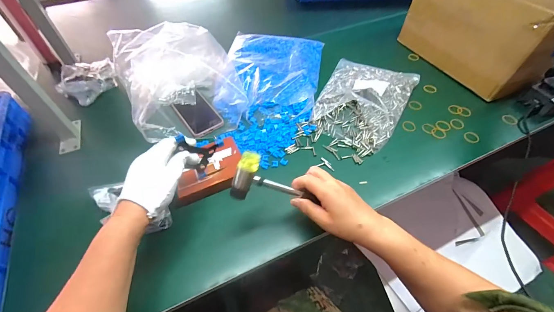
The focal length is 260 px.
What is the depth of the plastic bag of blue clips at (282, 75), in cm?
70.2
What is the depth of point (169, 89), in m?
0.60
